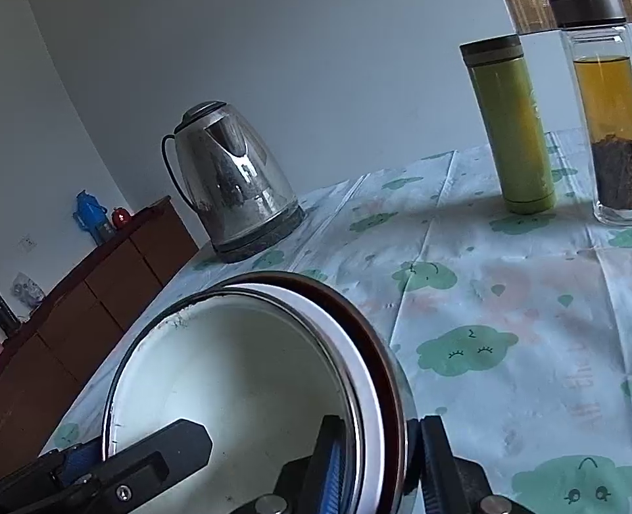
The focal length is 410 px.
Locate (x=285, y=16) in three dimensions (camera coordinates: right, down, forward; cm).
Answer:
(-17.8, -111.8, 163.6)

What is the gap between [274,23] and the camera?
5.479 feet

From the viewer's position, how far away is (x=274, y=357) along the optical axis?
0.480ft

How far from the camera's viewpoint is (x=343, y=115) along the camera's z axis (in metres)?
1.821

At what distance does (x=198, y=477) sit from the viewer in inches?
5.62

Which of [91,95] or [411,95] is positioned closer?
[411,95]

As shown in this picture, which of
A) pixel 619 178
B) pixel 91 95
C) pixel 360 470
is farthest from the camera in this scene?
pixel 91 95

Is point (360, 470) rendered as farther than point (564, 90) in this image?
No

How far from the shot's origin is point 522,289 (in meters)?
0.286

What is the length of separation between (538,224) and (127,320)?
2214mm

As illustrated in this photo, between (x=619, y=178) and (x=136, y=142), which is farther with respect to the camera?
(x=136, y=142)

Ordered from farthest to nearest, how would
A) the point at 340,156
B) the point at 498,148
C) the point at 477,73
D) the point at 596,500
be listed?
the point at 340,156 → the point at 498,148 → the point at 477,73 → the point at 596,500

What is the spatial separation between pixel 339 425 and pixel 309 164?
200.0cm

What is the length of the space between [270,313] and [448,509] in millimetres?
87

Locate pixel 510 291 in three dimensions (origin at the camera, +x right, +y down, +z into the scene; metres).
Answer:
(0.152, 0.024, 0.292)

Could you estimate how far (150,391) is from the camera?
0.490 feet

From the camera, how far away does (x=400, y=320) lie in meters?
0.322

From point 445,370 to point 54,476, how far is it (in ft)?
0.800

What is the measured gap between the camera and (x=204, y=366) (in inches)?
6.14

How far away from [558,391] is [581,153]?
41.3 centimetres

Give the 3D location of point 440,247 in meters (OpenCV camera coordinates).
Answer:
(0.125, -0.011, 0.395)

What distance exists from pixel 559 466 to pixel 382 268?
27.2cm

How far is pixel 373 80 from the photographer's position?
1674 mm
